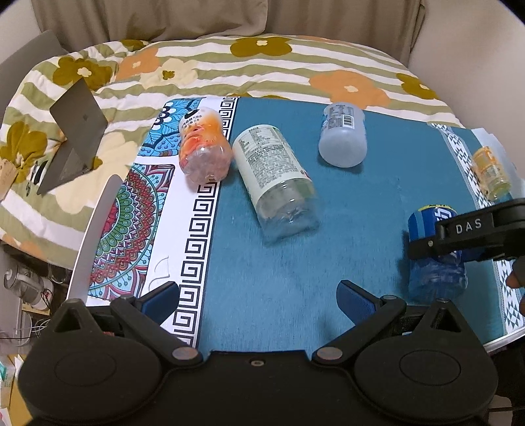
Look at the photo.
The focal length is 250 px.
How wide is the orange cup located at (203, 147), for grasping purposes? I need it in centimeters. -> 5.5 cm.
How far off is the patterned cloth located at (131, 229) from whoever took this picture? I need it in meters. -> 0.252 m.
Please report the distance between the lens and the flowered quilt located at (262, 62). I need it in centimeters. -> 78.8 cm.
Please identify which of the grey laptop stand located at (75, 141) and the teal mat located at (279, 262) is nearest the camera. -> The teal mat.
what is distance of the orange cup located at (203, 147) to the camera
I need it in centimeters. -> 24.0 cm.
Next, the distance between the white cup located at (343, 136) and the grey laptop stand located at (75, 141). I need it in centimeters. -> 66.1 cm.
